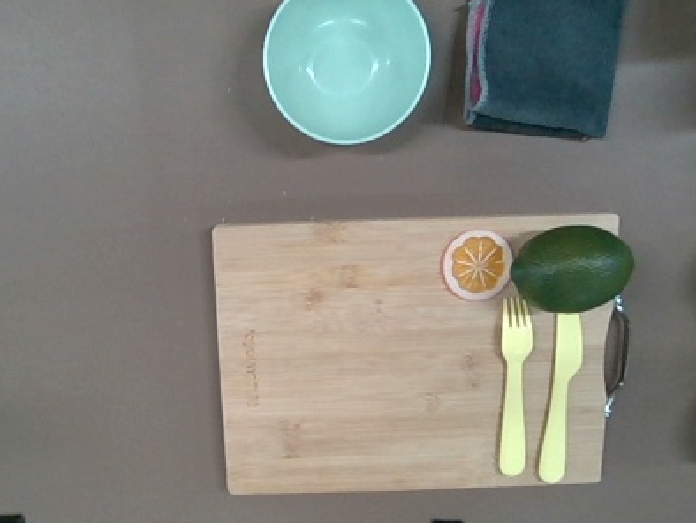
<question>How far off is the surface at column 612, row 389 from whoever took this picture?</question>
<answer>23.8 inches</answer>
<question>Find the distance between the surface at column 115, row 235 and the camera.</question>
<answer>21.9 inches</answer>
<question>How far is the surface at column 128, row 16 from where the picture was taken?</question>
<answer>20.8 inches</answer>
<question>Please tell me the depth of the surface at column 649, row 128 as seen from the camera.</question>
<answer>22.7 inches</answer>
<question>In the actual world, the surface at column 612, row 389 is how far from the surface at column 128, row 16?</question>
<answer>19.9 inches</answer>
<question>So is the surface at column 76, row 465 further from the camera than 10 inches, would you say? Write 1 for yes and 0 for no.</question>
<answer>1</answer>
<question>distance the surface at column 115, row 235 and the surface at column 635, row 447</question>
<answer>19.2 inches</answer>
